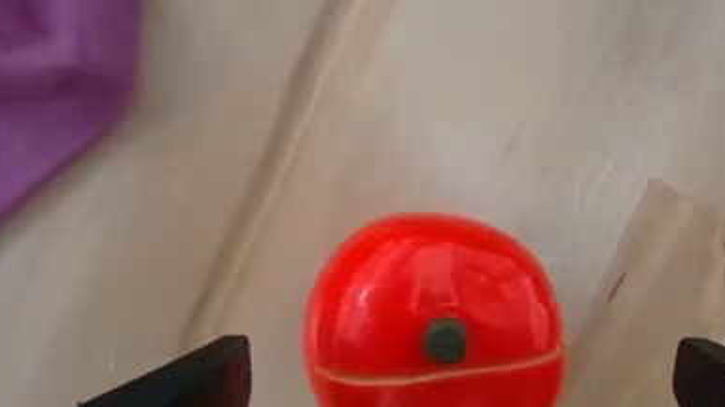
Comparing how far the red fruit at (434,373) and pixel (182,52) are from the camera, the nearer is the red fruit at (434,373).
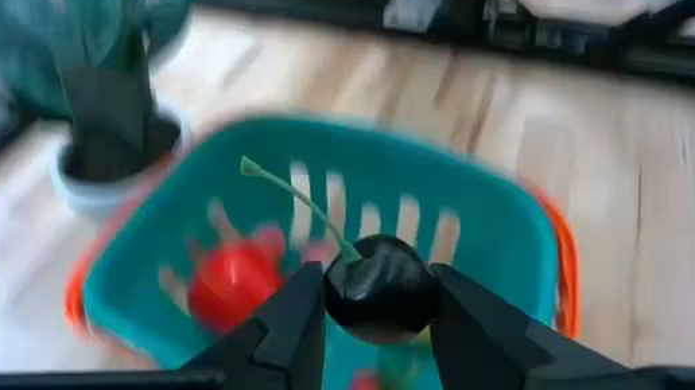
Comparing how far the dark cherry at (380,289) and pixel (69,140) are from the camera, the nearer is the dark cherry at (380,289).
